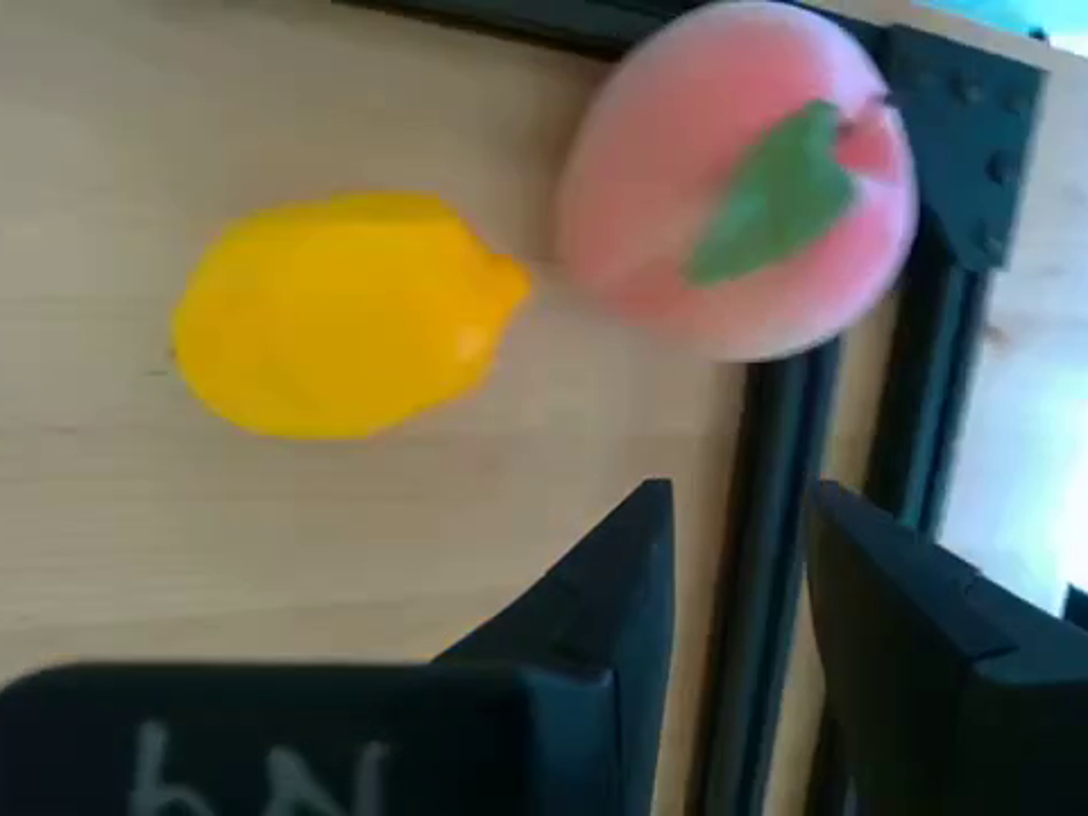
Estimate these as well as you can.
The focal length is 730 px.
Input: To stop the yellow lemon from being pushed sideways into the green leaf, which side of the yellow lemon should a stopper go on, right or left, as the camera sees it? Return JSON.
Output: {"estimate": "right"}
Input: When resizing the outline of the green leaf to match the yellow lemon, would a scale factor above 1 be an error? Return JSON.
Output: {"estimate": "no"}
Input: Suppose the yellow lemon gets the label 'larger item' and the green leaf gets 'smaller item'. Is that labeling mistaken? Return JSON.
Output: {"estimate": "no"}
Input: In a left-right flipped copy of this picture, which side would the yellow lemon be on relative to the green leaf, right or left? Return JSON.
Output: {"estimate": "right"}
